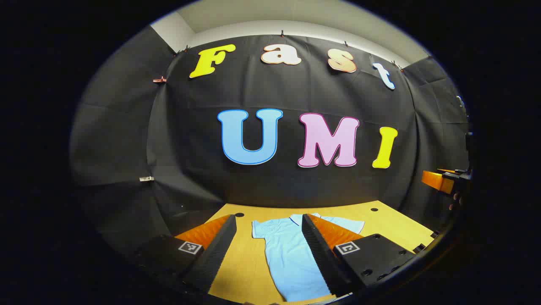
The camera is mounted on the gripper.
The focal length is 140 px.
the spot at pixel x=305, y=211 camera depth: 72.0 cm
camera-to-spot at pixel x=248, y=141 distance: 66.9 cm
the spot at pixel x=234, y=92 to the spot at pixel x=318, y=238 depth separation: 55.0 cm
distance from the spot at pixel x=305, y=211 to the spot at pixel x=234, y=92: 86.3 cm
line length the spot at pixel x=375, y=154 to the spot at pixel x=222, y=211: 98.7 cm
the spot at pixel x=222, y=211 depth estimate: 68.4 cm
